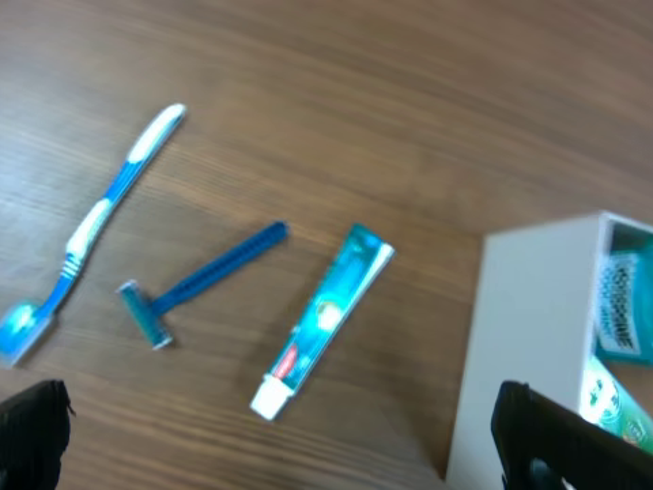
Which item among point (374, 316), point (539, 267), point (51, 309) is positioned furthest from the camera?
point (374, 316)

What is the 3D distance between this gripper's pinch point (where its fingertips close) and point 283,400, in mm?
192

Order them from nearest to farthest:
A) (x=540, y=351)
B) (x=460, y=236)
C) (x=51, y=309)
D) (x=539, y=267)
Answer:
(x=51, y=309) → (x=540, y=351) → (x=539, y=267) → (x=460, y=236)

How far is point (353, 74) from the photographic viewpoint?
33.7 cm

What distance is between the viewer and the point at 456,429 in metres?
0.324

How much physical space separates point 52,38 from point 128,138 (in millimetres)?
82

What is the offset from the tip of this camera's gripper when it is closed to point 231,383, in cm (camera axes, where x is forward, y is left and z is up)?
(18.7, 5.1, -5.6)

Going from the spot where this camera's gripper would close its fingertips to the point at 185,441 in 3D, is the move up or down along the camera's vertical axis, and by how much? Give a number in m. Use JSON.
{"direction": "down", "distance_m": 0.089}

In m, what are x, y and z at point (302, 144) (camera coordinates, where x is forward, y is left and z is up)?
(0.317, 0.018, 0.072)

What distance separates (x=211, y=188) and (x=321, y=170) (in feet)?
0.262

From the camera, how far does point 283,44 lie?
0.323m

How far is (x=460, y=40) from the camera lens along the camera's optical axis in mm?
372

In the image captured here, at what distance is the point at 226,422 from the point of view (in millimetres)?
277

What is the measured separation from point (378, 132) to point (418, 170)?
0.137 ft

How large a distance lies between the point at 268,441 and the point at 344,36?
0.297 meters

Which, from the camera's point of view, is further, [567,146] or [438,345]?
[567,146]

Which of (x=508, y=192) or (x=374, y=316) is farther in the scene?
(x=508, y=192)

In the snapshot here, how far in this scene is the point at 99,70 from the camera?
0.279 metres

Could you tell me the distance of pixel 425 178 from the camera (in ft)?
1.130

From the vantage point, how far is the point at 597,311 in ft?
0.920

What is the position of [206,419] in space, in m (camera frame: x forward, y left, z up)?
(0.273, 0.077, -0.111)

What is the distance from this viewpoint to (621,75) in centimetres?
42.1

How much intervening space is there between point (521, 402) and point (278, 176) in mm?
244

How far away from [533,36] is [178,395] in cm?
40.5

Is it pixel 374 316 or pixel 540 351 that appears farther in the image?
pixel 374 316

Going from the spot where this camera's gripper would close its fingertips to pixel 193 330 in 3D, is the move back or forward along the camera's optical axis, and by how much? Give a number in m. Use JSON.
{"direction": "forward", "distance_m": 0.183}

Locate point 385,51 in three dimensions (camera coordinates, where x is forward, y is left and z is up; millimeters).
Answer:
(349, -45, 151)
